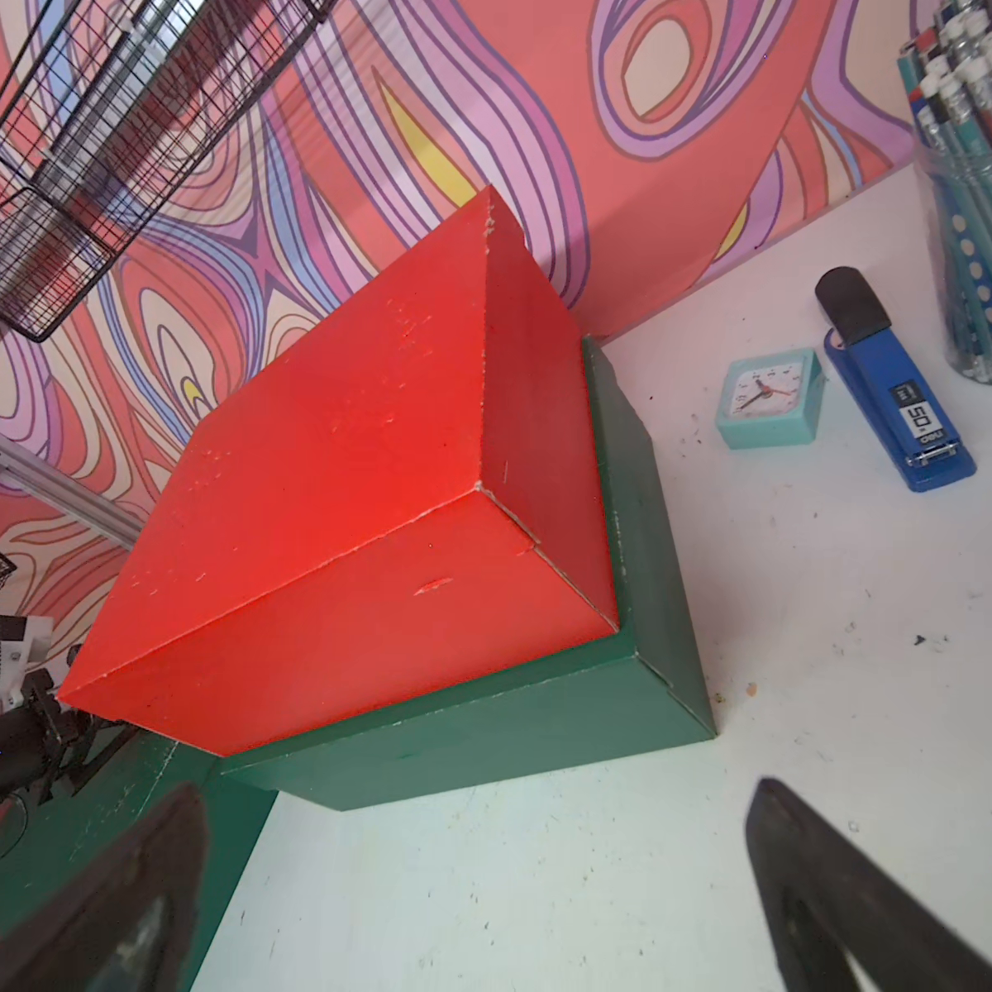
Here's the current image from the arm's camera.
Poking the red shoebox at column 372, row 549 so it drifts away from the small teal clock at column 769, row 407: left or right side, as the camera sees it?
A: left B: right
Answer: B
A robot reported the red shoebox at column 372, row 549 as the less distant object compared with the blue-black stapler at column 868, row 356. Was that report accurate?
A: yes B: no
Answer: A
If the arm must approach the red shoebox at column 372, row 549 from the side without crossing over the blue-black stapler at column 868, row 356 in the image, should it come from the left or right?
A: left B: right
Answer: A
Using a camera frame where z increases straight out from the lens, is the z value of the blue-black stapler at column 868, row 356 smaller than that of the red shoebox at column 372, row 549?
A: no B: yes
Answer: A
